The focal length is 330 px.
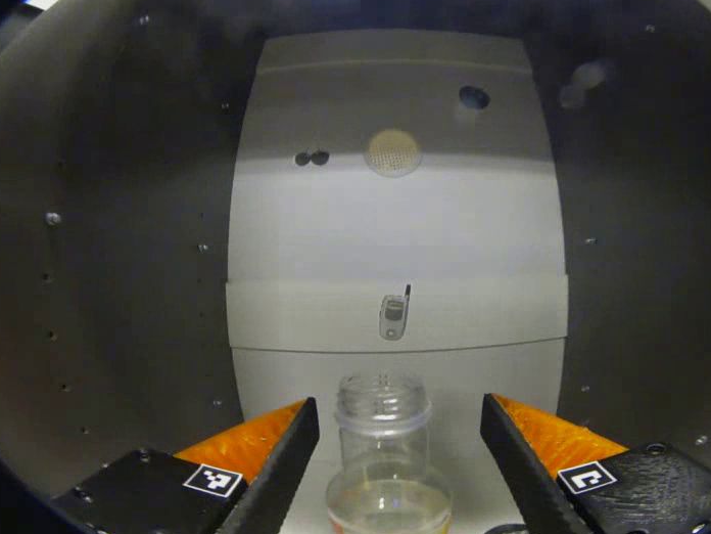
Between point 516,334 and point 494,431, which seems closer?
point 494,431

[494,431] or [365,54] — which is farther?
[365,54]

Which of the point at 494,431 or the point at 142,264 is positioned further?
the point at 142,264

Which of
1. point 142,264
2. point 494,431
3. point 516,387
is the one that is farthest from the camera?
point 516,387

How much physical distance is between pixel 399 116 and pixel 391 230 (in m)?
0.133

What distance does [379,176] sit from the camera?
289 millimetres

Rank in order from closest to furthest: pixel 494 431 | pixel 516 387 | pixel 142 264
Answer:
pixel 494 431, pixel 142 264, pixel 516 387

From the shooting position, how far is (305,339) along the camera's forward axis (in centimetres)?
29.0

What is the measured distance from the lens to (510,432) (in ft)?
0.334

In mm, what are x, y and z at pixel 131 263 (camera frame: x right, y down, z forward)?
(-138, -1, 166)

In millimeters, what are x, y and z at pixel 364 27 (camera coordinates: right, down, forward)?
(-4, -327, 296)

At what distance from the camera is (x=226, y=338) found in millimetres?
288

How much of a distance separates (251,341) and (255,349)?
1.0 cm

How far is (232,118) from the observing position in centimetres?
27.9

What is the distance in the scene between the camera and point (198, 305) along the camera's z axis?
0.245 m

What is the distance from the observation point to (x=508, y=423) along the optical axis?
0.109 m

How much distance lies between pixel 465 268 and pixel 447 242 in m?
0.030

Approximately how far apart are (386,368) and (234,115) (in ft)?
1.031

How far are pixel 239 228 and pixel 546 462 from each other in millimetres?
308

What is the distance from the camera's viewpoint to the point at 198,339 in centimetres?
24.0

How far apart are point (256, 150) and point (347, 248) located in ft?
0.493

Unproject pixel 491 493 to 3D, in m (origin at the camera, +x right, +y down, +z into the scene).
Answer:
(0.137, 0.293, 0.260)

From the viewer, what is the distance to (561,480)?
2.36 inches
